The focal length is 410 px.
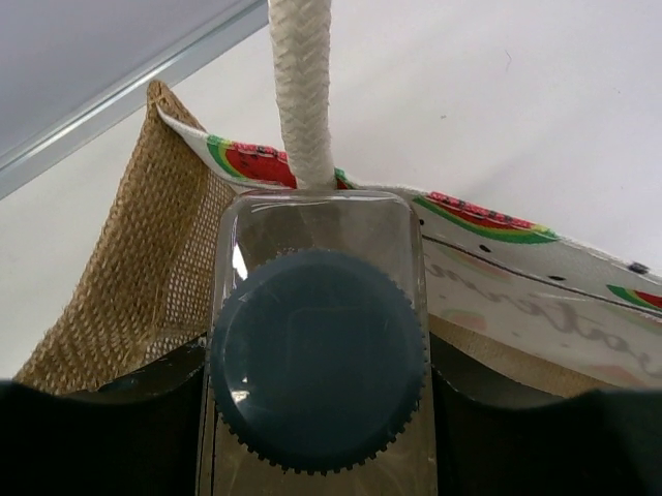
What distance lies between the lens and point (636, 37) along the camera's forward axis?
265 millimetres

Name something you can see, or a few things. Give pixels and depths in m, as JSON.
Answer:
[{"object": "grey cap", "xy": [319, 357], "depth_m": 0.084}]

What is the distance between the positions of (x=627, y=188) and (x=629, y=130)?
4.0 centimetres

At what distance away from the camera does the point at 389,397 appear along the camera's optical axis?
0.272 ft

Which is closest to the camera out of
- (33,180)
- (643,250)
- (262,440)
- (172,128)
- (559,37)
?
(262,440)

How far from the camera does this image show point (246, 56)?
315mm

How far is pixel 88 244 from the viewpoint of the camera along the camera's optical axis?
0.286 m

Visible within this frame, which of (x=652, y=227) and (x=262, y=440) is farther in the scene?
(x=652, y=227)

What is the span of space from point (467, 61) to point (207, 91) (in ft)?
0.633

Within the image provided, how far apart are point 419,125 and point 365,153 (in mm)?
41

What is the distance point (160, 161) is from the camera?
11.3 cm

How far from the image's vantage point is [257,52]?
0.315 meters

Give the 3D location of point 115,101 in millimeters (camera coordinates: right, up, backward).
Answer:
(-182, 127, -339)

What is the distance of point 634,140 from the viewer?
0.805 feet

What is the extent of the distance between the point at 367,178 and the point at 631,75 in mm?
182

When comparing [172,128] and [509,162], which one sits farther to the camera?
[509,162]

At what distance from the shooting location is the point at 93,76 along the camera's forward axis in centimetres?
37.9

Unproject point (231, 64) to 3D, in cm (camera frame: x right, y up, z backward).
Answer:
(-7.8, 14.7, -31.6)
